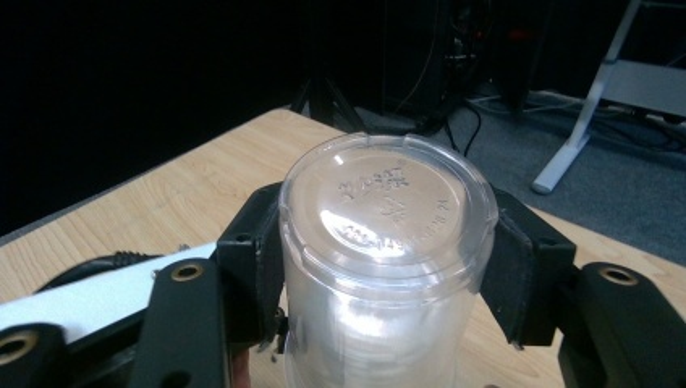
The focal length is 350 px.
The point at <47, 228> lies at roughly 41.8 centimetres from the camera.
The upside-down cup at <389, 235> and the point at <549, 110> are 207.0 centimetres apart.
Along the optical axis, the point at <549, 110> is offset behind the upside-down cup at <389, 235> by 172.5 centimetres.
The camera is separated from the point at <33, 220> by 93.1 centimetres.
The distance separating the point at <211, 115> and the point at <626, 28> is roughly 144.4 centimetres.
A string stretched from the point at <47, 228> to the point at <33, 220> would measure 69.7 centimetres.
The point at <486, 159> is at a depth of 151.8 centimetres.
